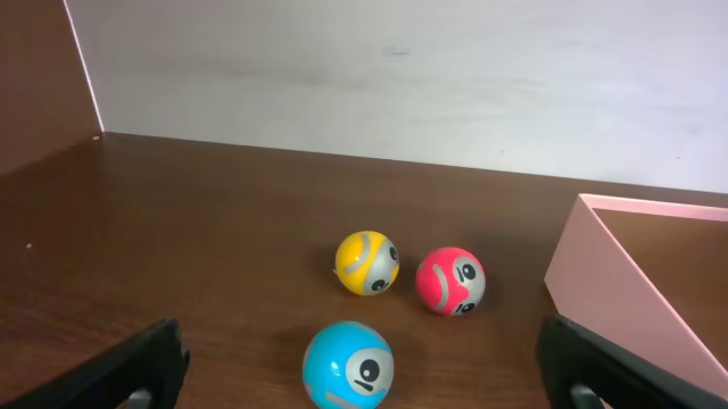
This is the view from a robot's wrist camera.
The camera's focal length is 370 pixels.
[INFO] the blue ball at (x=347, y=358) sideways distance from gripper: 1.0 cm left
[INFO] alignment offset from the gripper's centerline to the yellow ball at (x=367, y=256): 0.2 cm right, then 10.9 cm down
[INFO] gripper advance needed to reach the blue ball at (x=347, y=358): 8.7 cm
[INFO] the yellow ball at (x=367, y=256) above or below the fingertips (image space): above
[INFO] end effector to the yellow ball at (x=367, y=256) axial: 19.8 cm
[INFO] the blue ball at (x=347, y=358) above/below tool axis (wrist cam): 10.8 cm down
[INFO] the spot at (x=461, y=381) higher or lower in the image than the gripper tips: lower
